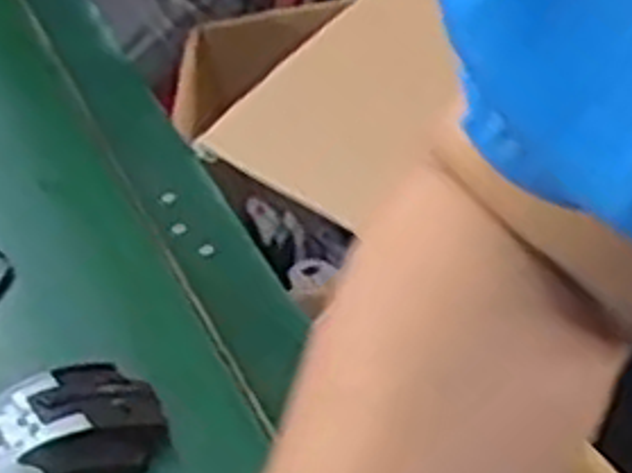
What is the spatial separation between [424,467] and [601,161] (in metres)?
0.074

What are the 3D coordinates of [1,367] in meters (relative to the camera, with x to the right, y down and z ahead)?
(-0.175, 0.073, 0.744)

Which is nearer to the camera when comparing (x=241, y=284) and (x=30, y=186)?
(x=241, y=284)

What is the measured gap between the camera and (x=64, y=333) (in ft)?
2.530

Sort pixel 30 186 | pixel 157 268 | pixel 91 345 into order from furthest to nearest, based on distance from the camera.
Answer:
pixel 30 186, pixel 157 268, pixel 91 345

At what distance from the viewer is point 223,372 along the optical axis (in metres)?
0.742

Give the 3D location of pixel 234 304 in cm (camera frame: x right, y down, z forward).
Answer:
(-4.9, 4.0, 79.8)

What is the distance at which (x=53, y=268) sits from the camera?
0.845 metres

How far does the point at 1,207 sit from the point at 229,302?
7.95 inches

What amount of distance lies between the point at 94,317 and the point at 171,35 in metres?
0.804

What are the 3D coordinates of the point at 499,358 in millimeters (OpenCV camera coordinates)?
(43, 29, 317)

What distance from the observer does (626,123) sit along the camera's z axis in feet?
0.845

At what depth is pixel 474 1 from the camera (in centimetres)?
27.7

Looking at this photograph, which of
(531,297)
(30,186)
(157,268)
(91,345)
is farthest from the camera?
(30,186)

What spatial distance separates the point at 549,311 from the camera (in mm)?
335

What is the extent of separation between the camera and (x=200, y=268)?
810 millimetres

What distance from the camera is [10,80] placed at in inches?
42.45

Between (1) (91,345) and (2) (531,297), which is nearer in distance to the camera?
(2) (531,297)

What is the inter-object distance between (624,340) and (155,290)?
0.466m

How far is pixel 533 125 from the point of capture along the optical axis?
27.8cm

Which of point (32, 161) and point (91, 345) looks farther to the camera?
point (32, 161)

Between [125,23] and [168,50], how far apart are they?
67 millimetres
